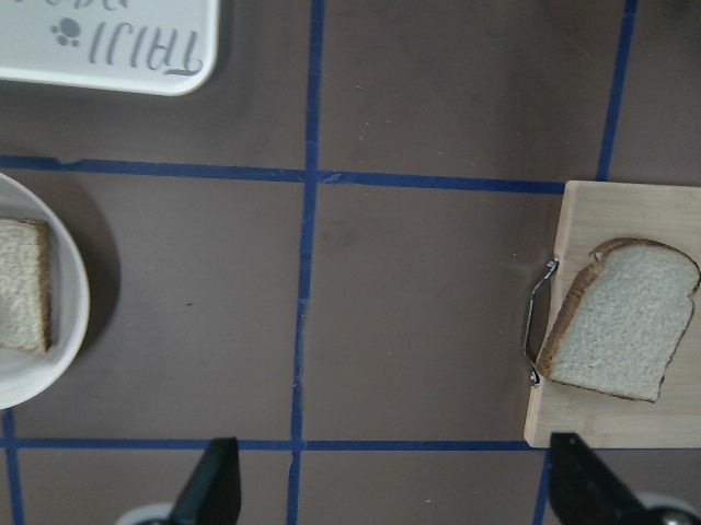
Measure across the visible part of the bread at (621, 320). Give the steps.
Real size ≈ 13.2 cm
Endpoints: (593, 389), (654, 242)
Size in pixels = √((654 − 593)² + (389 − 242)²) = 159 px
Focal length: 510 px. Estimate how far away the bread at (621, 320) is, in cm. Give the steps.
Distance from the camera = focal length × real size ÷ size in pixels = 510 × 13.2 ÷ 159 = 42.3 cm
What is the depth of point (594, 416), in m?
0.455
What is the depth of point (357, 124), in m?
0.394
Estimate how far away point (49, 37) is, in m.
0.363
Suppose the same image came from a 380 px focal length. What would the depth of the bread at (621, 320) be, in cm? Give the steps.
Distance from the camera = focal length × real size ÷ size in pixels = 380 × 13.2 ÷ 159 = 31.5 cm
